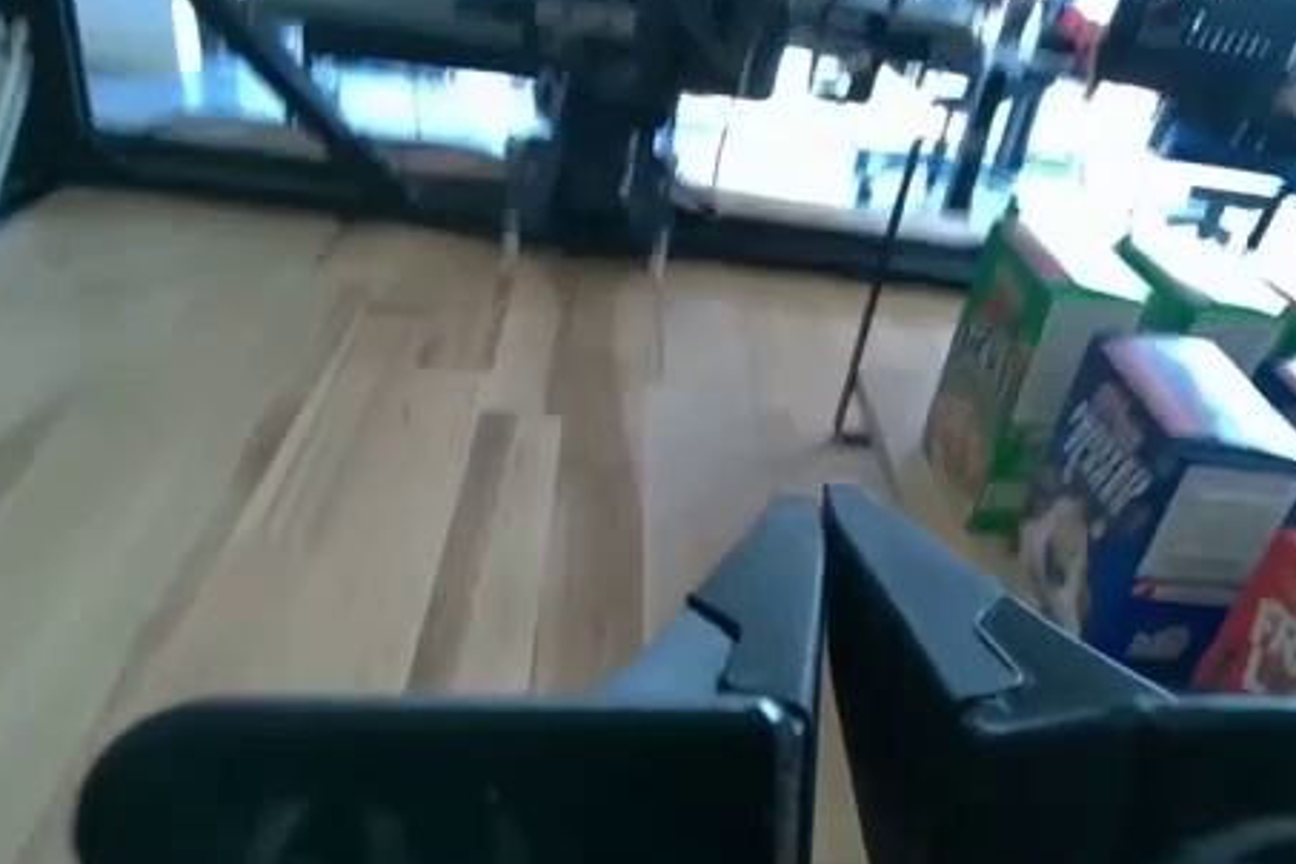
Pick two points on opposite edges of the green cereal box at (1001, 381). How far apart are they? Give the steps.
Physical size ≈ 12.7 cm
Opposite edges: (944, 479), (1091, 229)
Size in the image = √((1091 − 944)² + (479 − 229)²) = 290 px
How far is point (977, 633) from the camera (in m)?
0.068
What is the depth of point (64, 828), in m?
0.276
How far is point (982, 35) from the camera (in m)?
0.477
